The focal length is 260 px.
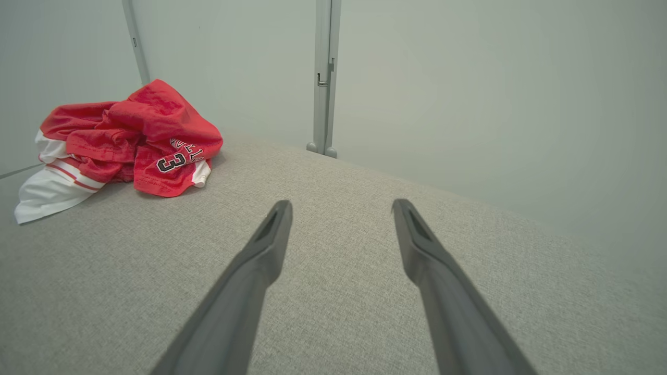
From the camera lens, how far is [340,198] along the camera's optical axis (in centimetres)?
31.4

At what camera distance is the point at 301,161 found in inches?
16.27

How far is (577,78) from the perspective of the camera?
0.44m

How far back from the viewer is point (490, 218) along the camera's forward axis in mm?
301

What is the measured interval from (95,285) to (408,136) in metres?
0.62

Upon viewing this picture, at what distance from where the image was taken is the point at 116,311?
183 millimetres

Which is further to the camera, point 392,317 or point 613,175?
point 613,175

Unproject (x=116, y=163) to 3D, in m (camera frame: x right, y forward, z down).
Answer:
(-0.263, 0.304, -0.027)

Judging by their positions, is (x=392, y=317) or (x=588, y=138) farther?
(x=588, y=138)

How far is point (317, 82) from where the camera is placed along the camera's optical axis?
70.8 centimetres

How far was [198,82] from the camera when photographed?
96.8 cm

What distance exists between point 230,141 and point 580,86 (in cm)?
63.5

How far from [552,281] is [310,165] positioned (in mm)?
313

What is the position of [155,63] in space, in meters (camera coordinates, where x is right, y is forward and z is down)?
(-0.747, 1.050, -0.513)

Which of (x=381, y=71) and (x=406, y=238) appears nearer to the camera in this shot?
(x=406, y=238)

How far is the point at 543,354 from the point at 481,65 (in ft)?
1.69

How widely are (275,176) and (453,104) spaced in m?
0.43

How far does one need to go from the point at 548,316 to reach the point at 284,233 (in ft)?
0.76

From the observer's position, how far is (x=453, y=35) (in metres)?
0.51

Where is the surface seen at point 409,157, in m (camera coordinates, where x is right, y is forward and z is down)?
(0.195, 0.667, -0.074)

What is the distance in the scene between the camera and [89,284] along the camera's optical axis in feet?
0.66

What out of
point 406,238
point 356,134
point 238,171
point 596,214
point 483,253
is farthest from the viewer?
point 356,134

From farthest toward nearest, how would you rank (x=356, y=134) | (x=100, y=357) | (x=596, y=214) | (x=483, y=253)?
(x=356, y=134), (x=596, y=214), (x=483, y=253), (x=100, y=357)
